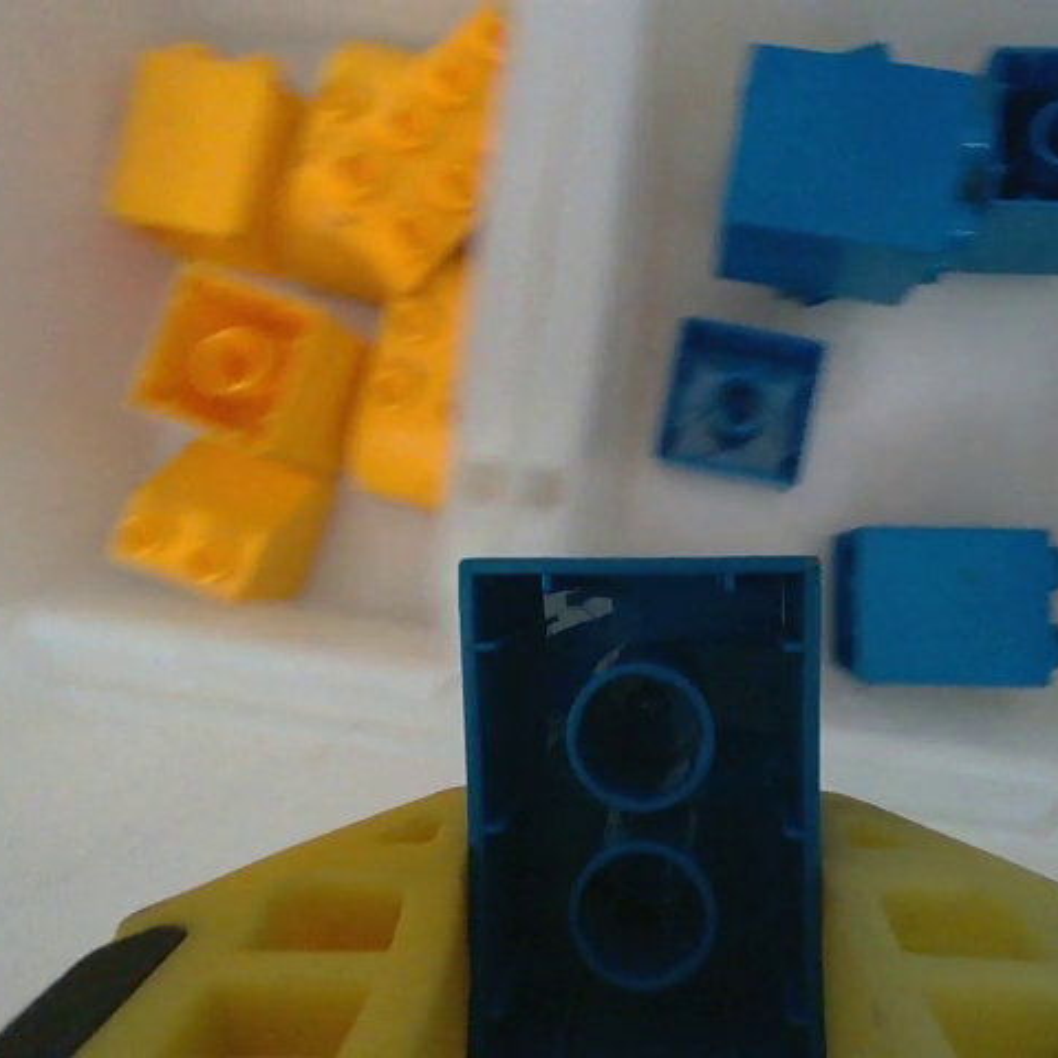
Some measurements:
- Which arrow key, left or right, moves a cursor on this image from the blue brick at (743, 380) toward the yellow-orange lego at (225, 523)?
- left
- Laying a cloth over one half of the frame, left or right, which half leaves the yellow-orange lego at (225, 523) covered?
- left
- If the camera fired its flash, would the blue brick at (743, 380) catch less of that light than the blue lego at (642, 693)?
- yes
